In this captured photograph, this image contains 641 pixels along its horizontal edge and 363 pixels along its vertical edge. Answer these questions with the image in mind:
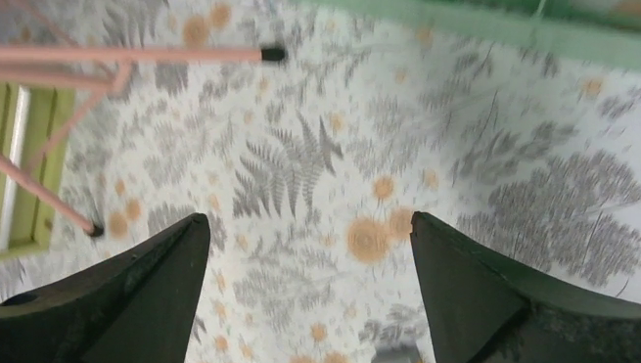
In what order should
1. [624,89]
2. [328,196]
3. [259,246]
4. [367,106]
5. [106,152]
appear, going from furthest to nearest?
1. [106,152]
2. [259,246]
3. [328,196]
4. [367,106]
5. [624,89]

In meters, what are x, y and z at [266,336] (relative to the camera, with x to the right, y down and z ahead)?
(-0.062, 0.177, 0.488)

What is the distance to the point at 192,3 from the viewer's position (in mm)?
494

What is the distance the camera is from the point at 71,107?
60.7cm

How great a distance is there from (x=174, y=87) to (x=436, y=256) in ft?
1.548

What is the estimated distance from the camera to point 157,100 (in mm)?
532

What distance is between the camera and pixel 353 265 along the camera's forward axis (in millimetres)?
432

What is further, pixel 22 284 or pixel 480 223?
pixel 22 284

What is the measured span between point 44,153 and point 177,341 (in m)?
0.607

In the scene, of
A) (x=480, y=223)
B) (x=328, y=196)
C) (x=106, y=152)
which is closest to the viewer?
(x=480, y=223)

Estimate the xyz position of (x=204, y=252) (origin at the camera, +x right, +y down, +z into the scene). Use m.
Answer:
(-0.039, 0.024, 0.140)

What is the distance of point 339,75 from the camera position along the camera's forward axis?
1.380 ft

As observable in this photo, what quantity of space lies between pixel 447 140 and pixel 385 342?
0.208m

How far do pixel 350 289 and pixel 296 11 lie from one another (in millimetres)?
293

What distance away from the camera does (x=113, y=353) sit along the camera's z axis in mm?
79

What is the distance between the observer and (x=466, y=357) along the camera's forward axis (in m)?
0.098

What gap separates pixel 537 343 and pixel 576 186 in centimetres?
32.3

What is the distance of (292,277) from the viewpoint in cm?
46.6

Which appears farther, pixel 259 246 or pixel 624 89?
pixel 259 246

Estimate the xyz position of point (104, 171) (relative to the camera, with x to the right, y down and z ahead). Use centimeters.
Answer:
(-30.5, -1.4, 58.8)

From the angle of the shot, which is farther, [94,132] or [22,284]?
[22,284]

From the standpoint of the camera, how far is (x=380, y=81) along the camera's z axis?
1.322 feet

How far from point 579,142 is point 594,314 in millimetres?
329
